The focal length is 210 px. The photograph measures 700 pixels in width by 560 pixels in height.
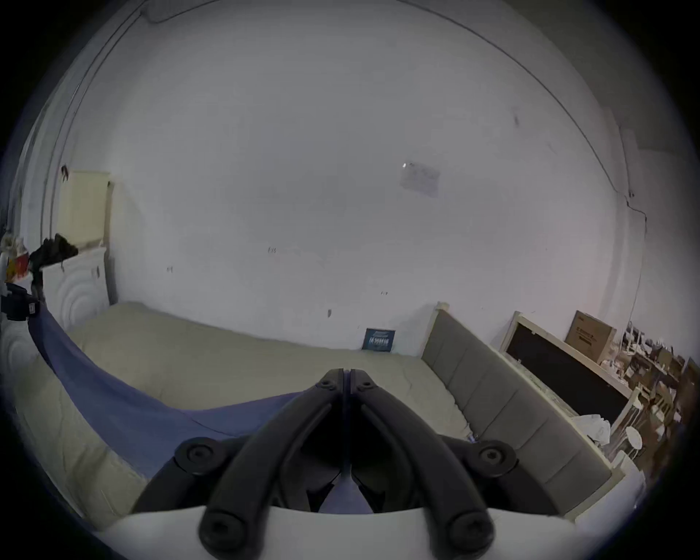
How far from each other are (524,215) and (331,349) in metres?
1.557

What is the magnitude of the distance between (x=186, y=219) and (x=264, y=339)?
0.789 meters

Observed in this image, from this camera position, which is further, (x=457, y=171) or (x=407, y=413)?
(x=457, y=171)

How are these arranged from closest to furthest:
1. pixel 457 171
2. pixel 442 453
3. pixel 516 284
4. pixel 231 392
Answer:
pixel 442 453, pixel 231 392, pixel 457 171, pixel 516 284

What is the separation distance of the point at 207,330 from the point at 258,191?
0.784 m

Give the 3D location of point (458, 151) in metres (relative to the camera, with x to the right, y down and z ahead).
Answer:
(0.612, -0.728, 0.923)

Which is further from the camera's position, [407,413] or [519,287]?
[519,287]

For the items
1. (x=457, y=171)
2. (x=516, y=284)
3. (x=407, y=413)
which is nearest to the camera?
(x=407, y=413)

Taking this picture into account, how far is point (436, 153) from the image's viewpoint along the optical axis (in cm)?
92.0

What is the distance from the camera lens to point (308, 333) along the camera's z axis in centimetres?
110.5

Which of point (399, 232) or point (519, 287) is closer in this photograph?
point (399, 232)

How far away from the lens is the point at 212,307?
1000mm

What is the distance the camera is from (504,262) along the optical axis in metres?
1.138

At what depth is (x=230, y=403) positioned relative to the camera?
22.09 inches

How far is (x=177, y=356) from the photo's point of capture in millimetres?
666

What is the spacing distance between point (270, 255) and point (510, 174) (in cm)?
156.2

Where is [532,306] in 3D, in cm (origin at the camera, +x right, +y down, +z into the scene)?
(152.1, 21.5, 128.4)

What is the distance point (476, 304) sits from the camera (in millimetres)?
1190

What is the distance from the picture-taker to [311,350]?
3.381ft

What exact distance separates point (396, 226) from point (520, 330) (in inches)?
52.77

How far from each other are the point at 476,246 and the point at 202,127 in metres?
1.729

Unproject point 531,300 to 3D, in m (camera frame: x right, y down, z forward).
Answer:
(1.473, 0.159, 1.261)

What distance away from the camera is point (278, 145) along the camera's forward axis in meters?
0.837
